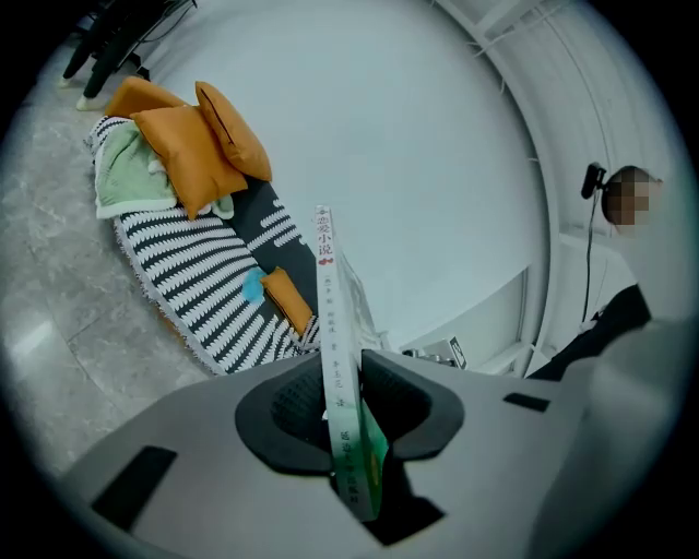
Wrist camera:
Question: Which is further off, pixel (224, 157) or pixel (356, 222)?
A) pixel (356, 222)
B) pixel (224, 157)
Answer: A

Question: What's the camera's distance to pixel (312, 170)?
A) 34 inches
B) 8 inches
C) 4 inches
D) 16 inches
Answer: A

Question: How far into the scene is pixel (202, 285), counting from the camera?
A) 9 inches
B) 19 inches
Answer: B

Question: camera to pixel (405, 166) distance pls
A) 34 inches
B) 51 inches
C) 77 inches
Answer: A

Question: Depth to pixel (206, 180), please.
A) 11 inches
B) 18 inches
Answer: B

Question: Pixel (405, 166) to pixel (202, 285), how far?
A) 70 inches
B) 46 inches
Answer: B

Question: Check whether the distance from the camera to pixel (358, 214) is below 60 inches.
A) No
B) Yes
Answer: B

